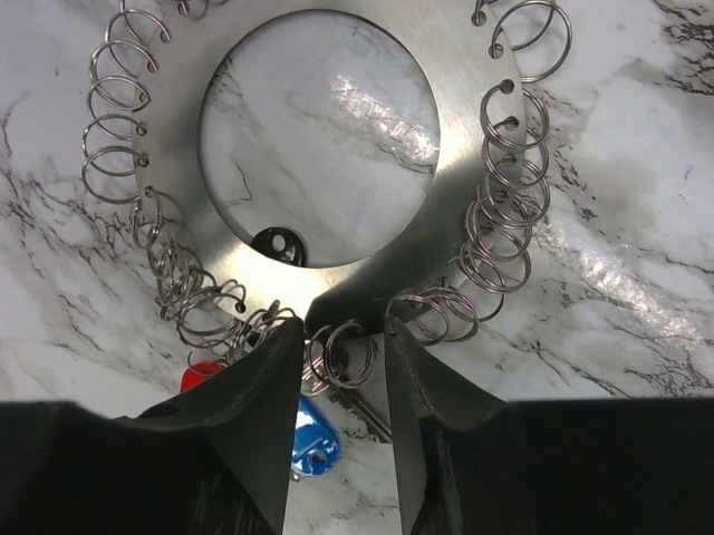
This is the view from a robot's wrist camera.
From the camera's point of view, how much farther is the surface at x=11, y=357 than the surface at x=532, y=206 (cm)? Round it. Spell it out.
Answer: five centimetres
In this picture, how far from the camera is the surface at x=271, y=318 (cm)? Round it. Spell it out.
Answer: seventeen centimetres
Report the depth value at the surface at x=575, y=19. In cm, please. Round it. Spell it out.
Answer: thirteen centimetres
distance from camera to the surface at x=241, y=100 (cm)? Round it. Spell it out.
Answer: sixteen centimetres
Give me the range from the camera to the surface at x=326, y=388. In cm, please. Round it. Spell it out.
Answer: seventeen centimetres
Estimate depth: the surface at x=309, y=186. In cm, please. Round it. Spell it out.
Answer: sixteen centimetres
